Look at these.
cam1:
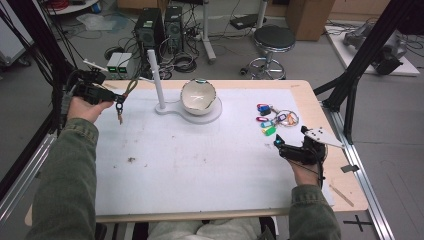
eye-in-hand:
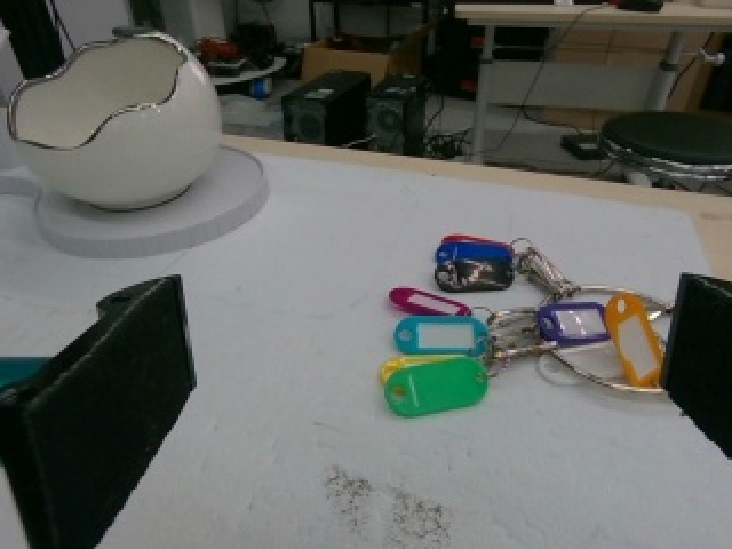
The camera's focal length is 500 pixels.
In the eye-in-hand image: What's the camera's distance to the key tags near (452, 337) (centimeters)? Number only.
25.0
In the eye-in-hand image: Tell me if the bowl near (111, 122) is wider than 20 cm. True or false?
false
